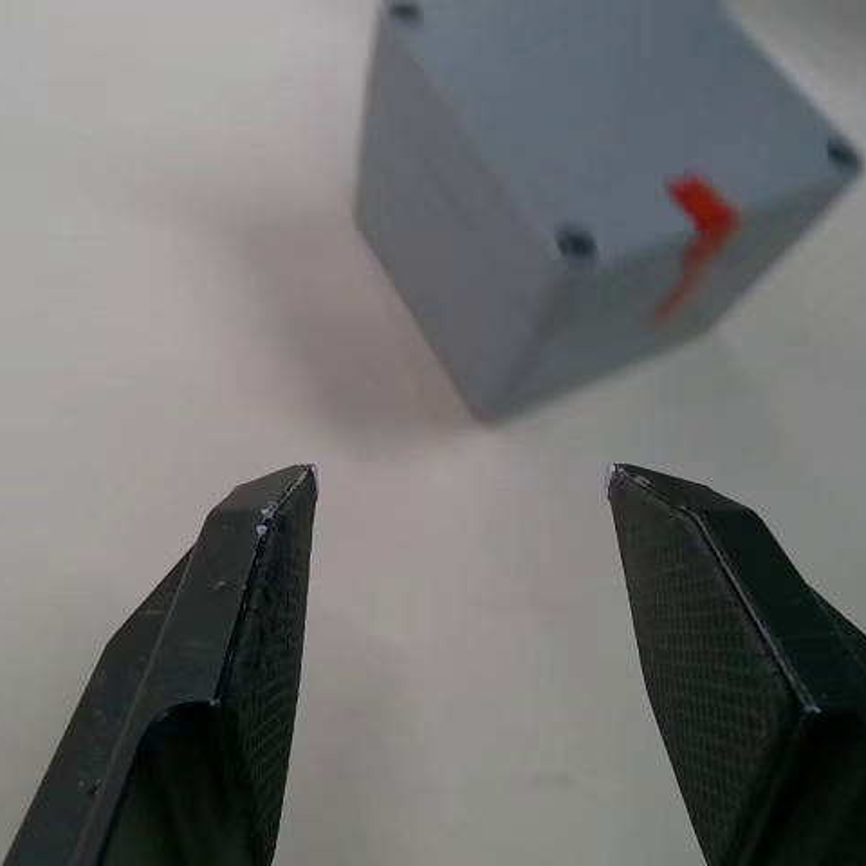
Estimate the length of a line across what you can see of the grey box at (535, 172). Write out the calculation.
Real size ≈ 9.8 cm
Edge pixels: (385, 267), (748, 40)
Size in the image = √((748 − 385)² + (267 − 40)²) = 428 px
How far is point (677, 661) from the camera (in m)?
0.08
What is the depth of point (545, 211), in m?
0.13
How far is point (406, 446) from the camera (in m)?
0.16
